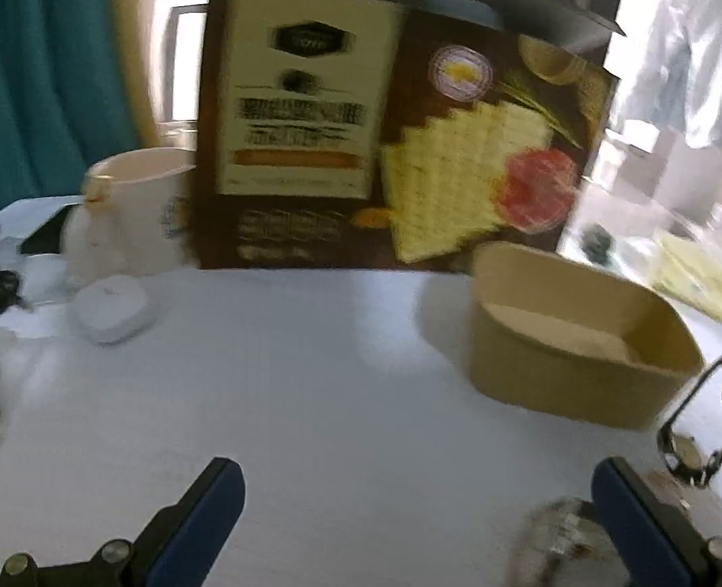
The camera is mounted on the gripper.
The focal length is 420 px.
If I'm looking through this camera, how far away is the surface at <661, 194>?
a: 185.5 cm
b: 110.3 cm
a
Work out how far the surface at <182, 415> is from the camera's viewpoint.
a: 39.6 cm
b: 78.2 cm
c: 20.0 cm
c
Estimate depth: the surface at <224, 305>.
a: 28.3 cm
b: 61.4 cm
a
